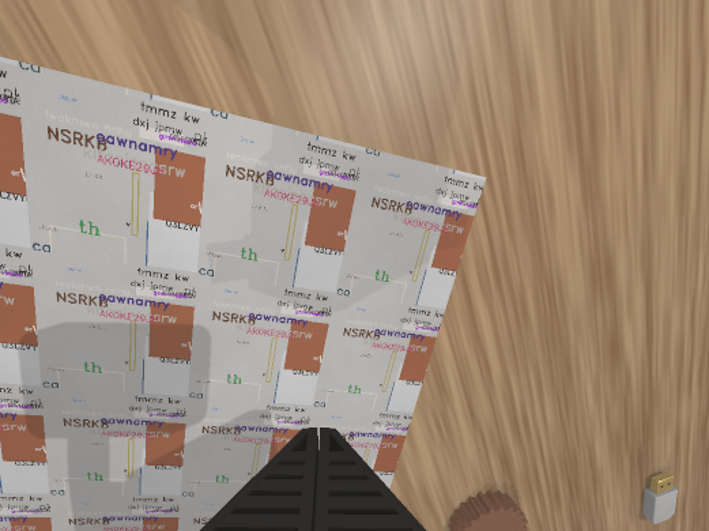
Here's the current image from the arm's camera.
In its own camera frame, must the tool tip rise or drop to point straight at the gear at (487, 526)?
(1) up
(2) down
2

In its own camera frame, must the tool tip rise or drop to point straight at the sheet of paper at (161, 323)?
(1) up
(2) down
1

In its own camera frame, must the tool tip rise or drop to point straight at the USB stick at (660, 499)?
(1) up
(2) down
2

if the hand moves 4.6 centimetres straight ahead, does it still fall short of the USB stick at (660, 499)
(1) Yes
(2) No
1

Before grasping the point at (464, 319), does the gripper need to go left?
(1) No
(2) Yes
1

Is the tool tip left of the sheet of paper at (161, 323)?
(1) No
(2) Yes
1

